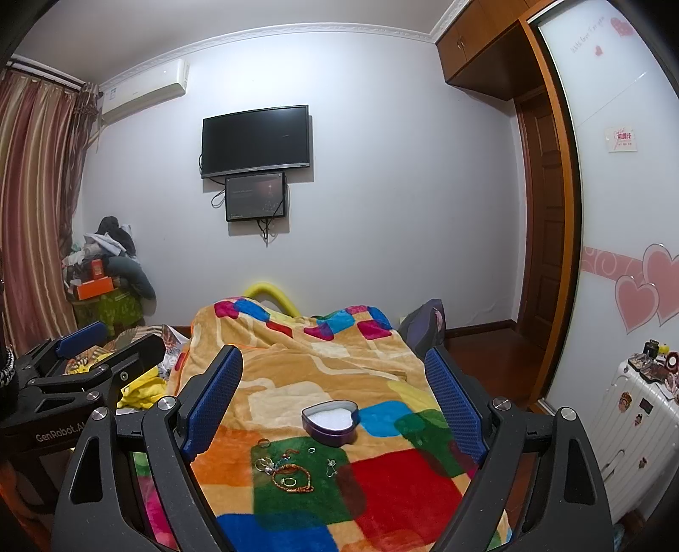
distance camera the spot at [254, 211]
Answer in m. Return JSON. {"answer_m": 1.555}
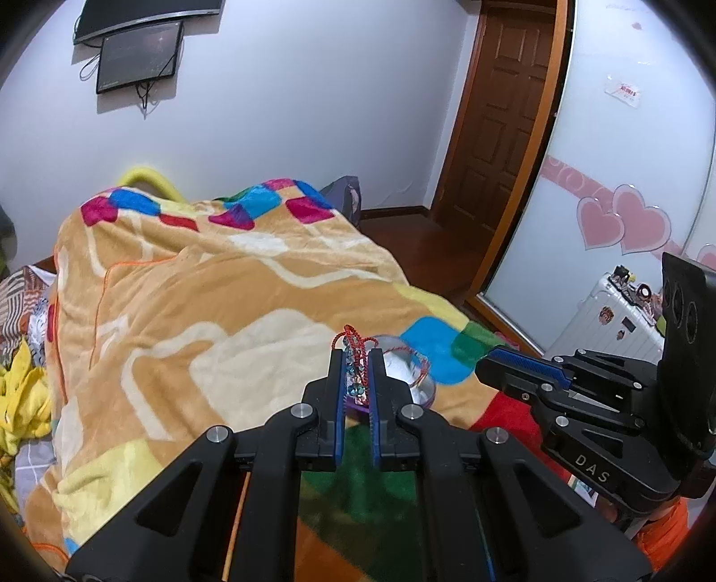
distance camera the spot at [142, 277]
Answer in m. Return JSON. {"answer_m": 0.358}
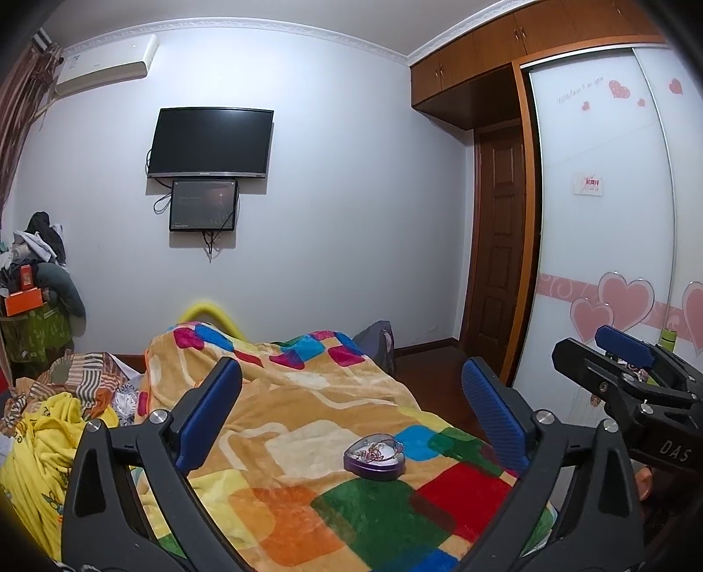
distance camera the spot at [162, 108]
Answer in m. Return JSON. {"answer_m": 1.059}
